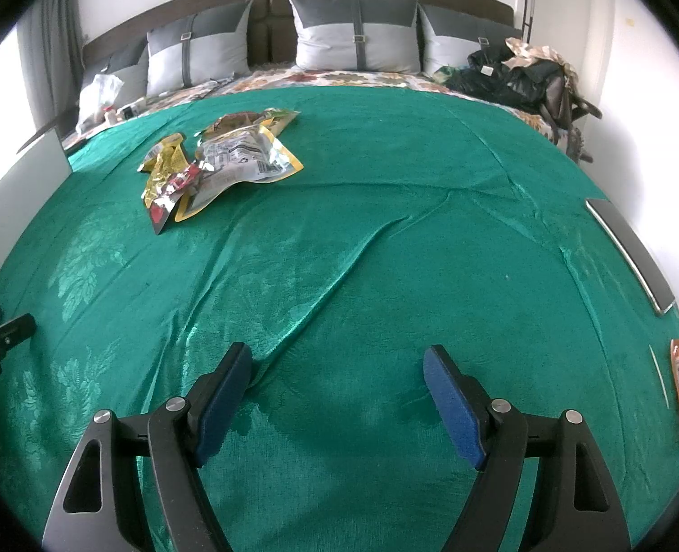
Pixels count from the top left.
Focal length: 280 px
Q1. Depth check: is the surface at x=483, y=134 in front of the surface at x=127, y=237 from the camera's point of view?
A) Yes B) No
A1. B)

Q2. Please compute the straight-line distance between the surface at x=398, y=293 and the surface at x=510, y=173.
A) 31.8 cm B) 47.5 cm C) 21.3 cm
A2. C)

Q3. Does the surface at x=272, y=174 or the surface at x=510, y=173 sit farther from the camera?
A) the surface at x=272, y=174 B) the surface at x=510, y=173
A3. B)

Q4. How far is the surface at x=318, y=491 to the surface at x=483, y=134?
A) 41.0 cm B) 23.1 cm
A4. A)

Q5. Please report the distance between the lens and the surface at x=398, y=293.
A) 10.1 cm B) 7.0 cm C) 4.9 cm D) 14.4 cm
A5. D)

